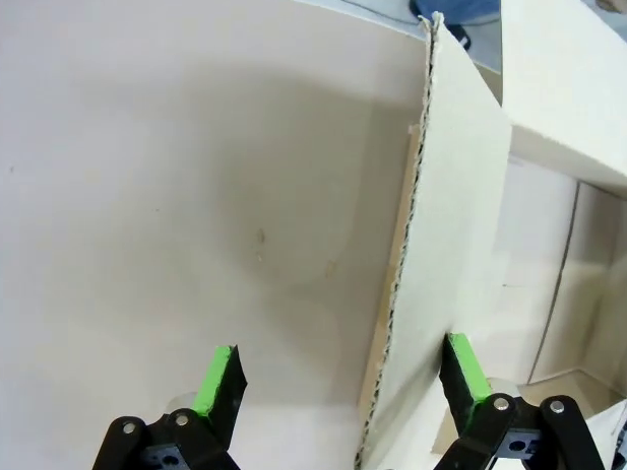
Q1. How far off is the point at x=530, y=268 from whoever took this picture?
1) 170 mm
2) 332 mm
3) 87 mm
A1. 2

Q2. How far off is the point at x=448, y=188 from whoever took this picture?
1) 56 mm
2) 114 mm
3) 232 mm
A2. 2

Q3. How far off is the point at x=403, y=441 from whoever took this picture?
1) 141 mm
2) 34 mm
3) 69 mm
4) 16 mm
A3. 1

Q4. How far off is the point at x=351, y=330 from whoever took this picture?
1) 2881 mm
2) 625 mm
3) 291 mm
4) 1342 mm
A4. 3

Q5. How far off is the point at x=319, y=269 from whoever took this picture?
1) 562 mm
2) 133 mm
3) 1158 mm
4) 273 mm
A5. 4

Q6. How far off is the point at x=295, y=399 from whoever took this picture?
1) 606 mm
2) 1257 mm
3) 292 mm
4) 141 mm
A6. 3

